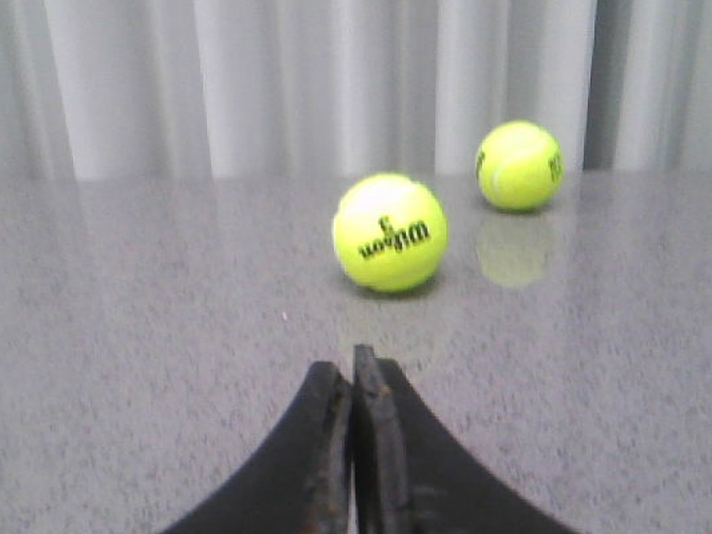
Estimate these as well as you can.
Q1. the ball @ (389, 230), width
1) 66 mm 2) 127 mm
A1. 1

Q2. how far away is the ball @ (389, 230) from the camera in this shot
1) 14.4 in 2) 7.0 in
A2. 1

